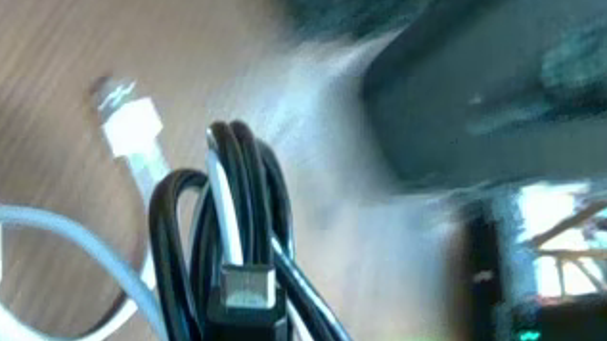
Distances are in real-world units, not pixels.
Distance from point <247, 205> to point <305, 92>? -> about 26.8 cm
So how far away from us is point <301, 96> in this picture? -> about 35.6 cm
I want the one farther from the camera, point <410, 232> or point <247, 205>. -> point <410, 232>
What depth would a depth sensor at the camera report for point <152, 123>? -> about 25.0 cm
